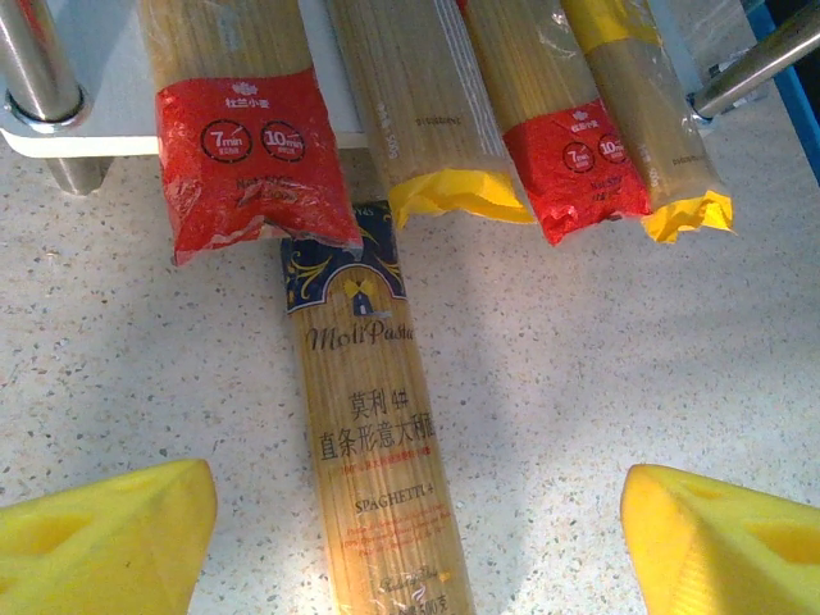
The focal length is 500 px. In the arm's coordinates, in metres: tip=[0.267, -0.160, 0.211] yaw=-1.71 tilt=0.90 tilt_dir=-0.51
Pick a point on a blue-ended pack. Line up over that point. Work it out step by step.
Blue-ended pack: at (365, 410)
Where the gripper would land: (263, 487)
Gap right in the picture ≈ 0.045 m
Gap up in the picture ≈ 0.040 m
Picture right, in the arm's axes = (cos(yaw), sin(yaw)) = (cos(-1.71), sin(-1.71)) = (-0.139, -0.990)
Picture up, in the arm's axes = (-sin(yaw), cos(yaw)) = (0.990, -0.139)
Move = gap right * picture right + gap up * picture up = 0.045 * (-0.139, -0.990) + 0.040 * (0.990, -0.139) = (0.033, -0.050) m
New position = tip + move = (0.267, -0.160) + (0.033, -0.050) = (0.300, -0.210) m
Length of the move = sqrt(0.033^2 + (-0.050)^2) = 0.060 m
Already lined up (within 0.02 m)? 0.060 >= 0.02, so no
